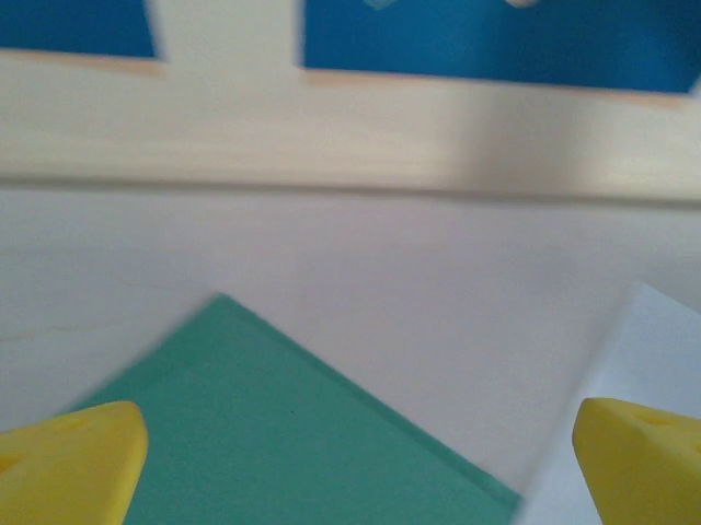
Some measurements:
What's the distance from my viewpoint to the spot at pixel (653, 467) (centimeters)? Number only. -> 7.0
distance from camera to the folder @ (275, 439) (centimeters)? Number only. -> 29.7
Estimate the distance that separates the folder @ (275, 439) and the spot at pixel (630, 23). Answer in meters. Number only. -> 0.480
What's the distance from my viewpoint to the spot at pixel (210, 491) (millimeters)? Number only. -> 271
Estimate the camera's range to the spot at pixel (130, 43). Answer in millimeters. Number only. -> 383
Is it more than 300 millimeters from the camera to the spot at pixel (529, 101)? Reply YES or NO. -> YES
